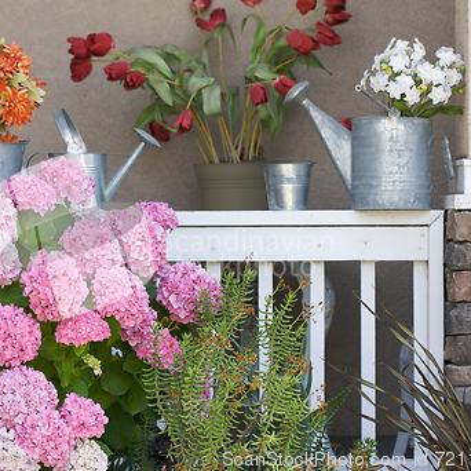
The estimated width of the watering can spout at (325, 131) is 6cm.
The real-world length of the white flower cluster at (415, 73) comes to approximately 23cm.
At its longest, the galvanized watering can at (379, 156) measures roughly 42cm.
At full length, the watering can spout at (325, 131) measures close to 30cm.
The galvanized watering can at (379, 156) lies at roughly 227cm from the camera.
